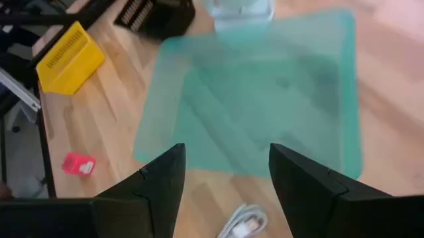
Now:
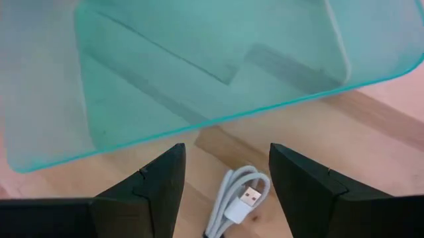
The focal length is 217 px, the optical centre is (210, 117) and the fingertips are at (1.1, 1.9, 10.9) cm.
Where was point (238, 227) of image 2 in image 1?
out of view
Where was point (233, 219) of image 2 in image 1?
[237, 235]
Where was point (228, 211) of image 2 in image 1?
[236, 227]
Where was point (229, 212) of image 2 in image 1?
[236, 228]
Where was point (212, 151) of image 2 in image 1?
[238, 189]
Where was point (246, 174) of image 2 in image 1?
[253, 210]
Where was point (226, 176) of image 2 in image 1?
[240, 207]
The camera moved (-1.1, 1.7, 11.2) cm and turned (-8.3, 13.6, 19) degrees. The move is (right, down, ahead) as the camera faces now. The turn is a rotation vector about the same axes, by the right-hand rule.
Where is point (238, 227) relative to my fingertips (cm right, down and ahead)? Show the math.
Same point in image 1: out of view, so can't triangulate
Estimated depth: about 17.1 cm
Right of the camera = (x - centre x) * depth / focal length = (238 - 210) * 17.1 / 217 = 2.2 cm
Down from the camera = (y - centre y) * depth / focal length = (227 - 117) * 17.1 / 217 = 8.7 cm
Offset = (right, down, depth) - fingertips = (2.2, 8.7, 17.1) - (1.1, 1.9, 10.9) = (1.1, 6.8, 6.2) cm
Between the fingers? no
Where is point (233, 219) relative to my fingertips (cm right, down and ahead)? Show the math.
Same point in image 1: (237, 235)
Lens distortion: small
With the camera's turn undone = (237, 235) rotated by (8.3, -13.6, -19) degrees = (215, 190)
Disparity in y = 190 - 219 = -29 px
Pixels from centre = 190 - 117 = 73 px
Depth = (focal length * move down - pixels from centre * move ahead) / disparity = (217 * 1.7 - 73 * 11.2) / (-29) = (368.9 - 817.6) / (-29) = -448.7 / (-29) = 15.5 cm
Right of the camera = (x - centre x) * depth / focal length = (233 - 210) * 15.5 / 217 = 1.6 cm
Down from the camera = (y - centre y) * depth / focal length = (219 - 117) * 15.5 / 217 = 7.3 cm
Offset = (right, down, depth) - fingertips = (1.6, 7.3, 15.5) - (1.1, 1.9, 10.9) = (0.5, 5.4, 4.6) cm
Between the fingers? no
